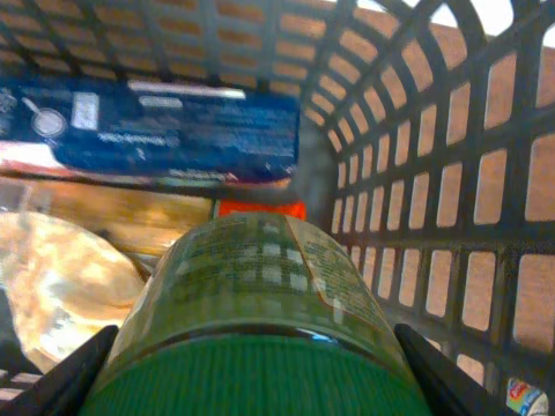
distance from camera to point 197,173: 246 mm.
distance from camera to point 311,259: 85 mm.
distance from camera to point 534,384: 106 mm.
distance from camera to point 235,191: 281 mm.
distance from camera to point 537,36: 121 mm.
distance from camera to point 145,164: 238 mm.
